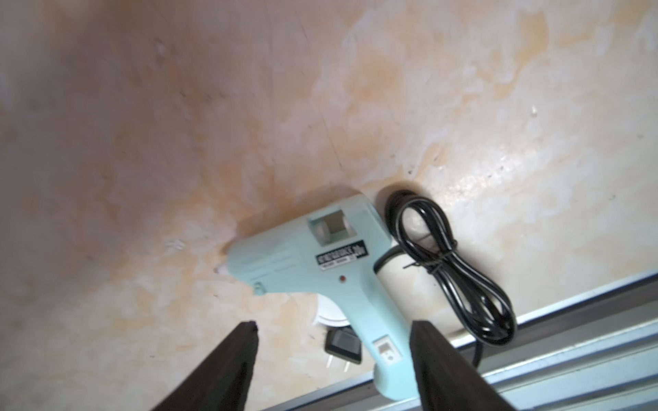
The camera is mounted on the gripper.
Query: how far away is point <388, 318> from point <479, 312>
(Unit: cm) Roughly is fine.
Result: About 5 cm, straight-line.
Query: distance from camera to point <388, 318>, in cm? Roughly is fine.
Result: 12 cm from the camera.
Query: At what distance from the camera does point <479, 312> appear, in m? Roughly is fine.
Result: 0.13 m from the camera.
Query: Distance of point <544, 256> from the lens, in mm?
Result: The depth is 133 mm.
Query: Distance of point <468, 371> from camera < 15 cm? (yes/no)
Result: yes
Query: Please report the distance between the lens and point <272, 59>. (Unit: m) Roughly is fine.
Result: Its depth is about 0.12 m.
